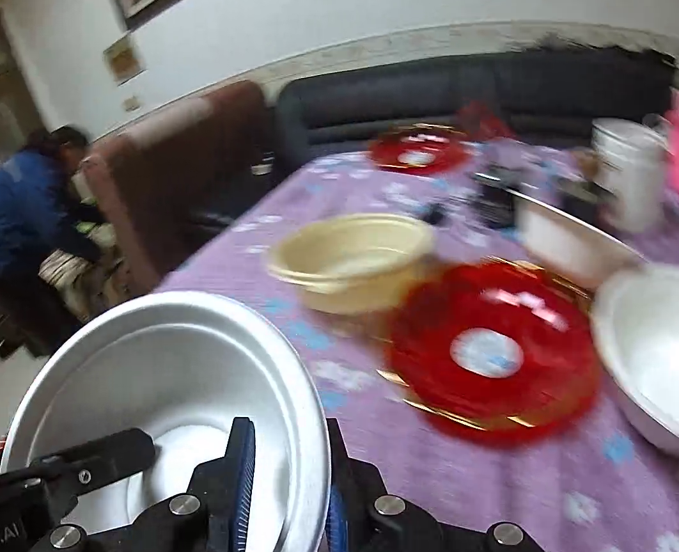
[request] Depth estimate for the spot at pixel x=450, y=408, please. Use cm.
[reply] 24.5 centimetres
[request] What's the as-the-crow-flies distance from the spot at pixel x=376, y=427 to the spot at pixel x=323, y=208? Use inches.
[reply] 14.6 inches
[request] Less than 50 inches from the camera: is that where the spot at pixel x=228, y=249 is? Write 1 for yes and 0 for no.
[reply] 1
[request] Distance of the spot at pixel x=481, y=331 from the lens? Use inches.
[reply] 11.8 inches
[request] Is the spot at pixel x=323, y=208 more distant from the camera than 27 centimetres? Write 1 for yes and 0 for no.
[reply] 1
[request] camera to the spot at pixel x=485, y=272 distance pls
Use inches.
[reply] 12.8 inches
